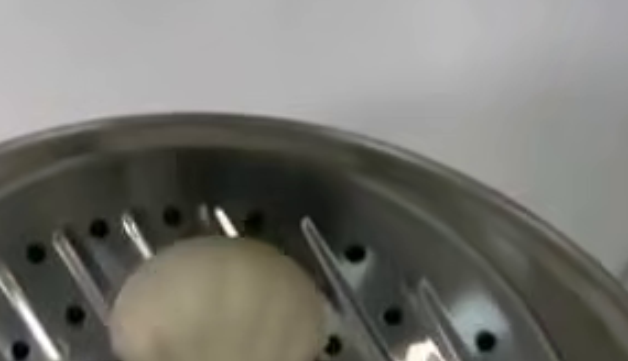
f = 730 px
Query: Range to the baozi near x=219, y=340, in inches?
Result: 8.6 in.
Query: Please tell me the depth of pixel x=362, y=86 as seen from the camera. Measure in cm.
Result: 40.6 cm.
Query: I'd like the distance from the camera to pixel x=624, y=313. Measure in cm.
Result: 19.6 cm.
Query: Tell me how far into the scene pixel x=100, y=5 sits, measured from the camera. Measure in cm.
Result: 38.1 cm.
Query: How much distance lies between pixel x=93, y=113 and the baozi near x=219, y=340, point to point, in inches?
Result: 8.1 in.
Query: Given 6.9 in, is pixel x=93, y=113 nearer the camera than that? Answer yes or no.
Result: No.
